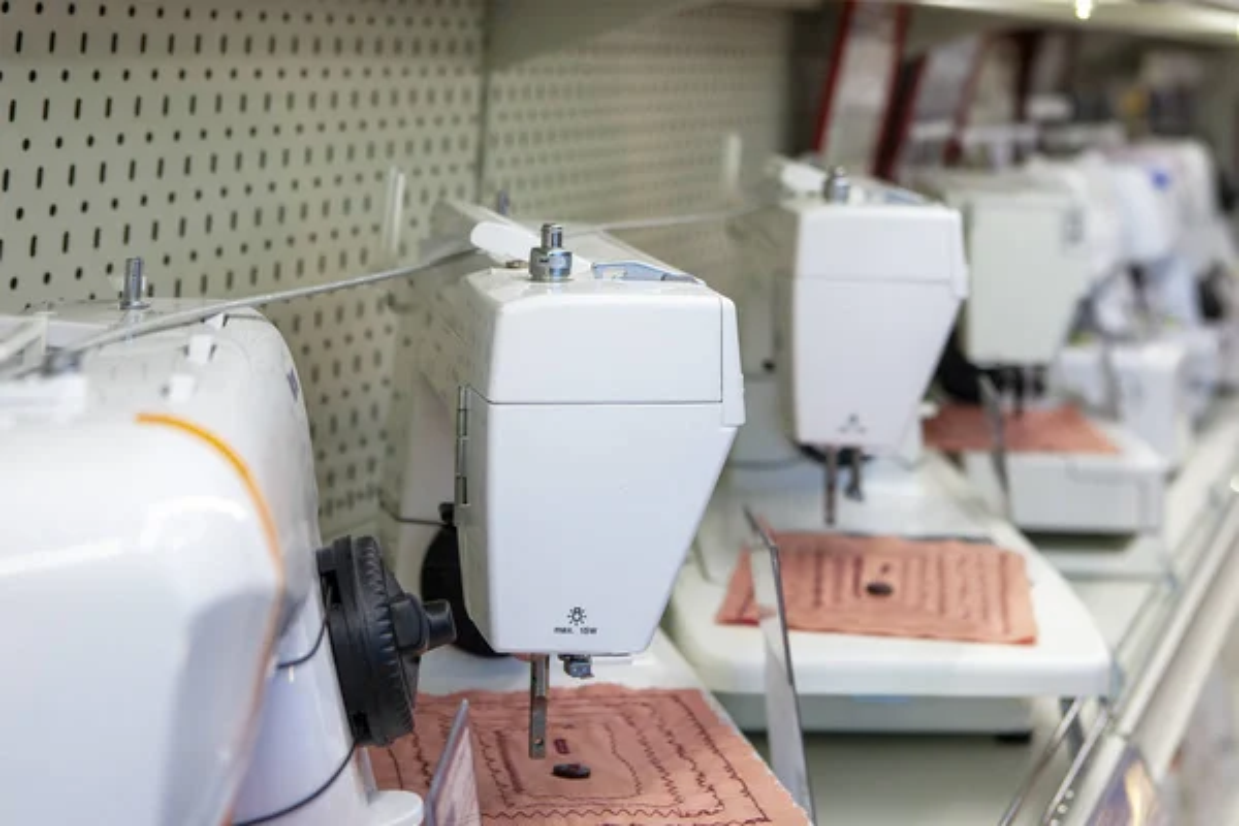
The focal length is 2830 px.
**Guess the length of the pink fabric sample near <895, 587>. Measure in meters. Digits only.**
0.17

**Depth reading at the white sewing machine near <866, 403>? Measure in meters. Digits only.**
1.52

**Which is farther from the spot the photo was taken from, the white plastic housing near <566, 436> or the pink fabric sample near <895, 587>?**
pink fabric sample

